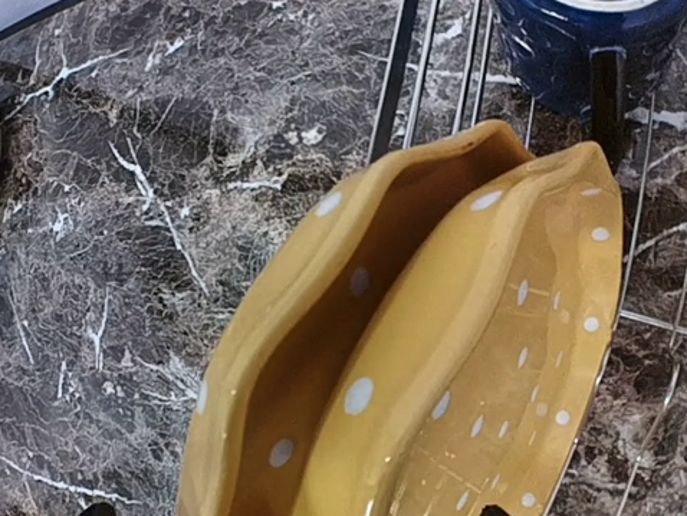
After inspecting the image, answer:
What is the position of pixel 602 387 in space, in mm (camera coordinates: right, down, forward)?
(134, 64, 223)

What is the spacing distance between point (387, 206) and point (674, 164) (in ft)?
0.68

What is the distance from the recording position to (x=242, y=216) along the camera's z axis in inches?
12.45

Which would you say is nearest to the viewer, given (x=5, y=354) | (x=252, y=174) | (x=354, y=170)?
(x=354, y=170)

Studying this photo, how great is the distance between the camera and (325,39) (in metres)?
0.30

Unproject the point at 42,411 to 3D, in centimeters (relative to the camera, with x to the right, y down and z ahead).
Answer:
(-29.1, 14.8, 39.9)

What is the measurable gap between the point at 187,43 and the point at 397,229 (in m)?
0.33

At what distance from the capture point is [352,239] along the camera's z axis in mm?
89

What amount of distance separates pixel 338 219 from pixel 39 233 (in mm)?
435

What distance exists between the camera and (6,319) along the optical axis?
1.426 ft

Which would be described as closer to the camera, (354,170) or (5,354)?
(354,170)

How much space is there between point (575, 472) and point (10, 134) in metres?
0.61

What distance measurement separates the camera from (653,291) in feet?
0.71

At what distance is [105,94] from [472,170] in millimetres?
382

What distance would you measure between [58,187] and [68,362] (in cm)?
16.5

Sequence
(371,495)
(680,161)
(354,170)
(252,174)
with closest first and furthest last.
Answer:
(371,495), (680,161), (354,170), (252,174)

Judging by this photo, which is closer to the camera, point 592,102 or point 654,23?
point 654,23

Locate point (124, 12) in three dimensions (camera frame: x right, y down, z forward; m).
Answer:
(-0.198, -0.234, 0.389)

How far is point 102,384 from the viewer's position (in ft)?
1.19

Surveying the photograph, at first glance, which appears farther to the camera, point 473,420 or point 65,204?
point 65,204

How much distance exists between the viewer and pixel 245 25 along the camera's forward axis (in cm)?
32.9

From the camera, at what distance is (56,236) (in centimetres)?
40.0

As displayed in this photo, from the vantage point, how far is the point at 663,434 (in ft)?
0.68
